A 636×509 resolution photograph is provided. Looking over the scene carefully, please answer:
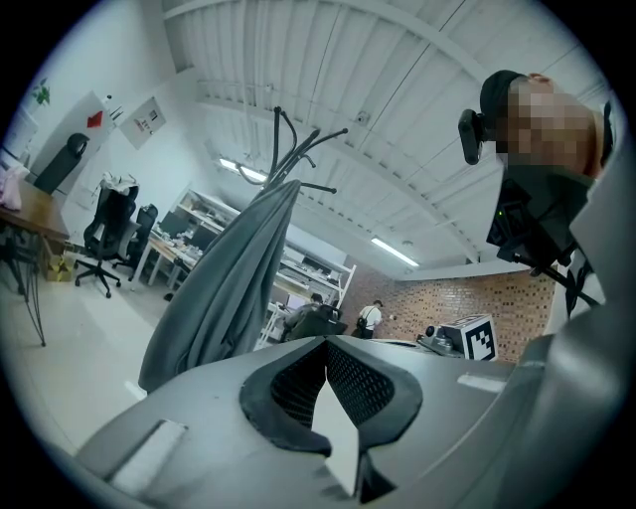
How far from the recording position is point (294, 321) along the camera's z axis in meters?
1.70

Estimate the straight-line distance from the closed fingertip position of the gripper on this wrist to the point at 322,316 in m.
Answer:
1.48

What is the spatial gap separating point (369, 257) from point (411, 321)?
180.5 cm

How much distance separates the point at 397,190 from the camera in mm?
1695

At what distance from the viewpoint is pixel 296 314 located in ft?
5.71

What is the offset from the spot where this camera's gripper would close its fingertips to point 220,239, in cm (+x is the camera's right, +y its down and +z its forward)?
(-20.9, -8.8, 15.3)

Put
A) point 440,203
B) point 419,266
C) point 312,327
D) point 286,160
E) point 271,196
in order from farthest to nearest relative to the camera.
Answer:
point 419,266
point 440,203
point 312,327
point 286,160
point 271,196

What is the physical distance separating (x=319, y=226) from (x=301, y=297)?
183.7cm

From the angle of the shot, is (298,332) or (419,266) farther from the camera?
(419,266)

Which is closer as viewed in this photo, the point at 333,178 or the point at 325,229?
the point at 333,178

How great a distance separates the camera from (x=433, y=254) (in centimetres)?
276.2

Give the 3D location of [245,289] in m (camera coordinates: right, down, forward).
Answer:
(-0.156, 0.068, 0.286)

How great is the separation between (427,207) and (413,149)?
2.708 ft

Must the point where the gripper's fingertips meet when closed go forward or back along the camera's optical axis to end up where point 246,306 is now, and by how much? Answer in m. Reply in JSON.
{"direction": "forward", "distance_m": 0.183}

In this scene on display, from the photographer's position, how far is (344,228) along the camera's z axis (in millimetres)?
3140

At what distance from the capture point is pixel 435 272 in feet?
9.33

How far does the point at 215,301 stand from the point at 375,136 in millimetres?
1964

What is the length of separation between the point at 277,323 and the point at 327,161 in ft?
8.19

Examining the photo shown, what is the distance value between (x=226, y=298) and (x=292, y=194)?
28.3cm

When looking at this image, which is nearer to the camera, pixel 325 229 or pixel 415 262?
pixel 415 262

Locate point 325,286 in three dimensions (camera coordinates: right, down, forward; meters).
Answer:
(0.075, 0.647, 3.176)

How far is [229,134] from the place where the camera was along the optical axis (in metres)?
2.01

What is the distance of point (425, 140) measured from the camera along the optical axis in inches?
43.89

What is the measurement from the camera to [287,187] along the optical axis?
35.9cm

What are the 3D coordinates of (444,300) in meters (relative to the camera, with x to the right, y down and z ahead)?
(2.351, 0.846, 2.352)

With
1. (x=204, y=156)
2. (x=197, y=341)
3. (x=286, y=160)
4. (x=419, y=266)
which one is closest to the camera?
(x=197, y=341)

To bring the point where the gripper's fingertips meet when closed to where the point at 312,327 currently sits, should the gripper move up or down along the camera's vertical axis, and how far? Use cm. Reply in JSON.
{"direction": "down", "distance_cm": 68.2}
